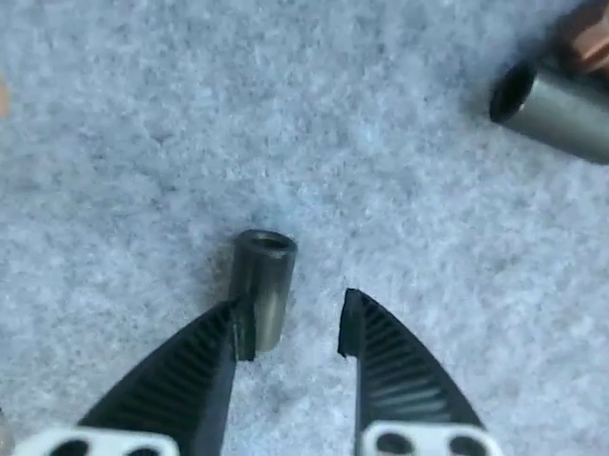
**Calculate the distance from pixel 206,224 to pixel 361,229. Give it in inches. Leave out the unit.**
1.8

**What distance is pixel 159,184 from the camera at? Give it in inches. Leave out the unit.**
4.9

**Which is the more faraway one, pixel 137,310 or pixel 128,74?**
pixel 137,310

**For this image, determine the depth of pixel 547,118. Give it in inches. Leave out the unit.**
4.2

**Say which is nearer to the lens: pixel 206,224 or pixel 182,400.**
pixel 182,400

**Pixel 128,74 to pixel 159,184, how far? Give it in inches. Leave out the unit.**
1.2

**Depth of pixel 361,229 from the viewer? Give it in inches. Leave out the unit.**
5.1

